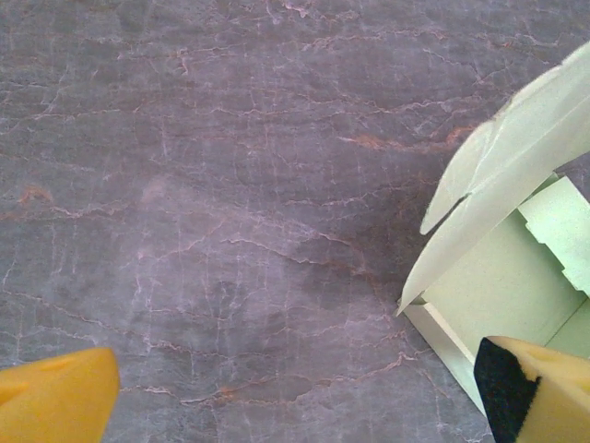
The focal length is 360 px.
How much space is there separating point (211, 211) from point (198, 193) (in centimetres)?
1.6

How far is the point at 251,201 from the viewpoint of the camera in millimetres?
261

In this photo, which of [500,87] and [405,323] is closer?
[405,323]

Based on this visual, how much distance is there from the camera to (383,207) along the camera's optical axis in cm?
27.8

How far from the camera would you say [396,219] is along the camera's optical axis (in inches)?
10.95

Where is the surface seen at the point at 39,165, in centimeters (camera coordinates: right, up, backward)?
(-16.8, 3.8, -24.1)

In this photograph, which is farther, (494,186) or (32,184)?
(32,184)

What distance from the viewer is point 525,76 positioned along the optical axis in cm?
33.1

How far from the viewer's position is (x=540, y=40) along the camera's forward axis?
1.129 ft

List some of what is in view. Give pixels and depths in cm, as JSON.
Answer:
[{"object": "paper box", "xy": [502, 277], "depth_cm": 28.2}]

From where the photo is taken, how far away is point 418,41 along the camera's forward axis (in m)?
0.318

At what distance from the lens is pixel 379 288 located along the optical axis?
0.264 metres

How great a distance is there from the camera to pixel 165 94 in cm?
26.6

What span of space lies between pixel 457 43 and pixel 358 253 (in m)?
0.218

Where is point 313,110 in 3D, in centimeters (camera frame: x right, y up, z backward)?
(1.8, 8.8, -28.5)

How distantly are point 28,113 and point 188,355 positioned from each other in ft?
0.647

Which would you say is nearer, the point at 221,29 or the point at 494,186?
the point at 494,186

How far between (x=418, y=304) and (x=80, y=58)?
0.963 feet
